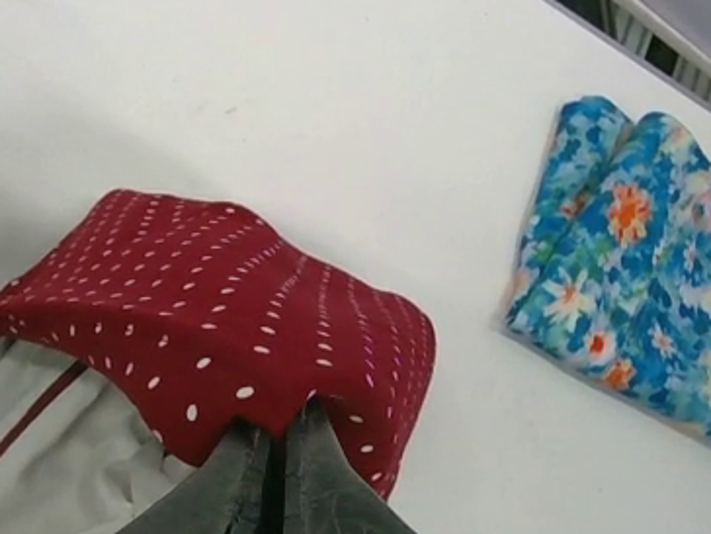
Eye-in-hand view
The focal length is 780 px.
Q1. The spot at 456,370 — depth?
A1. It's roughly 0.473 metres from the lens.

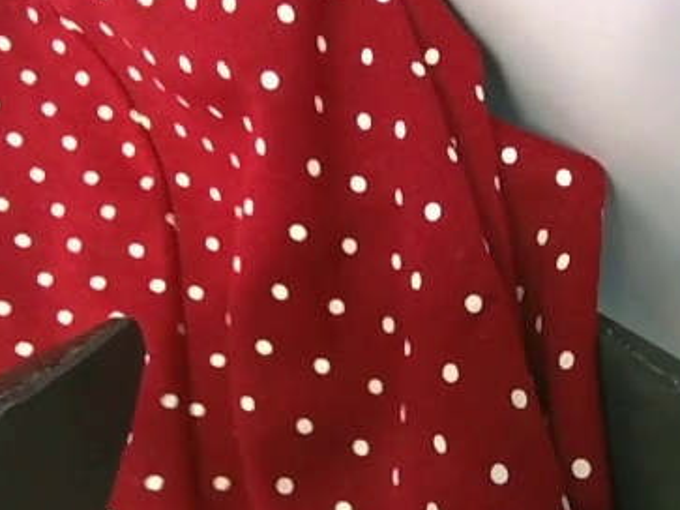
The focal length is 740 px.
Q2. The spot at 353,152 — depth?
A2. It's roughly 0.145 metres from the lens.

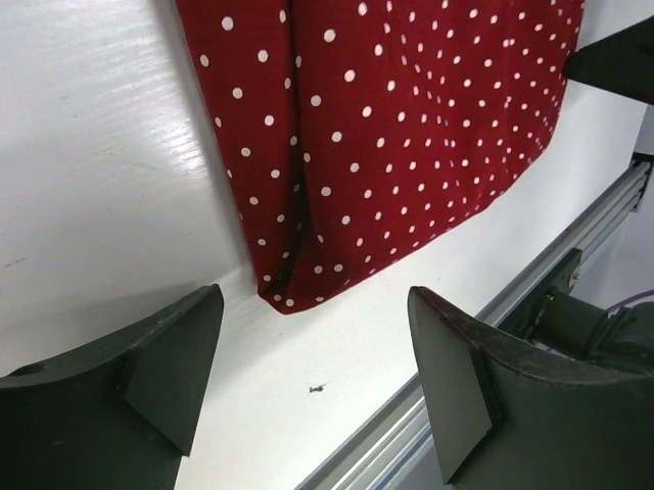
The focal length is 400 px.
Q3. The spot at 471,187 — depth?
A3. It's roughly 0.203 metres from the lens.

